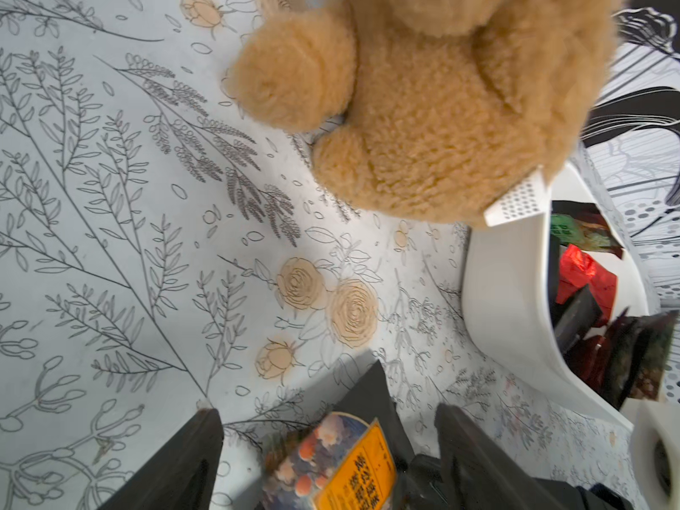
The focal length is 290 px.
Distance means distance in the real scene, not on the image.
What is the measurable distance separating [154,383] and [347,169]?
0.425ft

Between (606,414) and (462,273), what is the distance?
0.463 feet

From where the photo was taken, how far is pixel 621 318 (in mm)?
271

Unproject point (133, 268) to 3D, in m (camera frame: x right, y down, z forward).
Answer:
(-0.086, 0.005, 0.113)

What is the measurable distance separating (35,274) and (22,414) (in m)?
0.04

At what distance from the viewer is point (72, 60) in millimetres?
109

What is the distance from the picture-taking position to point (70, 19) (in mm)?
111

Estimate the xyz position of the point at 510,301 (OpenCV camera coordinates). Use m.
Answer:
(0.113, 0.029, 0.199)

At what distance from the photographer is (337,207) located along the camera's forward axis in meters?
0.18

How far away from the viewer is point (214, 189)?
0.14 meters

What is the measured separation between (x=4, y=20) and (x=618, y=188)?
2.532ft

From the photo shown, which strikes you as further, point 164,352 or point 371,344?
point 371,344

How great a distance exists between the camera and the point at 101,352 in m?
0.10

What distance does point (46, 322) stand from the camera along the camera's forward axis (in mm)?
95

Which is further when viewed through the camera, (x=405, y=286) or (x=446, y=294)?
(x=446, y=294)

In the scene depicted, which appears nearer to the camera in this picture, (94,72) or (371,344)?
(94,72)

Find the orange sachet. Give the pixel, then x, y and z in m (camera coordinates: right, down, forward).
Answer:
(347,464), at (0.003, 0.095, 0.140)

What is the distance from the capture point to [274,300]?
14.7cm
